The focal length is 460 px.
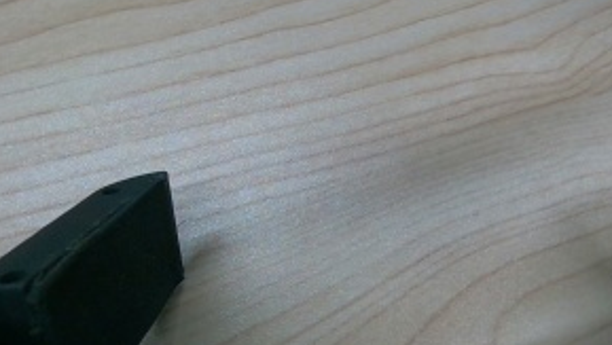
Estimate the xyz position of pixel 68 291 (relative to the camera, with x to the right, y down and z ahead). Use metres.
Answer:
(-0.029, 0.015, 0.059)

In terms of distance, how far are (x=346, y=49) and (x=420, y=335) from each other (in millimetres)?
73

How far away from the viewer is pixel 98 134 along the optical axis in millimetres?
117

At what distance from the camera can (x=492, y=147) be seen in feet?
0.343

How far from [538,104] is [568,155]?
0.049 feet

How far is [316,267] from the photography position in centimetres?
9.7

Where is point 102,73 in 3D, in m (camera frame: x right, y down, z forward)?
(-0.051, -0.025, 0.125)

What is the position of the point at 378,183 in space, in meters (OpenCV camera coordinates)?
(0.017, 0.002, 0.104)

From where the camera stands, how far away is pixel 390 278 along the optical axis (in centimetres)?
9.4

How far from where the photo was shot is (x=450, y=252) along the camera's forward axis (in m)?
0.095

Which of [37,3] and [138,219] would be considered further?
[37,3]

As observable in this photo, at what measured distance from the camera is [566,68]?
0.112m

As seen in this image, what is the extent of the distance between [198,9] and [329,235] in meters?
0.075

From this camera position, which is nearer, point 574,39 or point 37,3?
point 574,39

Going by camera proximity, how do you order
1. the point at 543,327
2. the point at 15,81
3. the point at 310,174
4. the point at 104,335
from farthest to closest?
the point at 15,81, the point at 310,174, the point at 543,327, the point at 104,335

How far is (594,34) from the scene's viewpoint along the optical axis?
116 millimetres

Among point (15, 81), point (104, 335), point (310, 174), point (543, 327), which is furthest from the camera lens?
point (15, 81)

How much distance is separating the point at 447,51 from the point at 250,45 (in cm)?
5.2

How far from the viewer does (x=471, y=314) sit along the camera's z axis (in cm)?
8.9

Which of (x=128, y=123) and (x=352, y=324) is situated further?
(x=128, y=123)

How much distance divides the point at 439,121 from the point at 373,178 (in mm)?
22

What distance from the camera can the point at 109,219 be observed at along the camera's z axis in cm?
6.9
